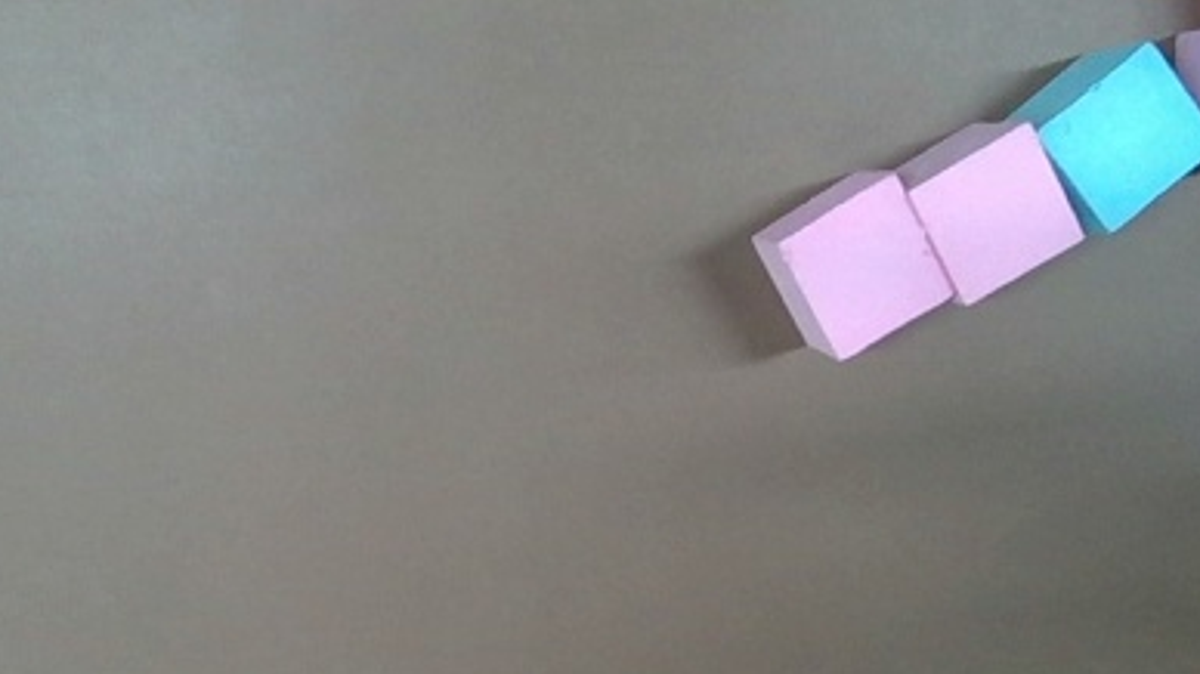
Prompt: If the lilac-pink block at (855, 270) were pulled directly toward the light blue foam cube at (1124, 131), would it move to the left or right in the image?
Response: right

Prompt: If this photo were rotated 90 degrees counterclockwise, would the light blue foam cube at (1124, 131) end up nearer the top or bottom?
Response: top

Prompt: With x increasing rightward, is the step dx from the image centre to the lilac-pink block at (855, 270) positive?
Response: yes

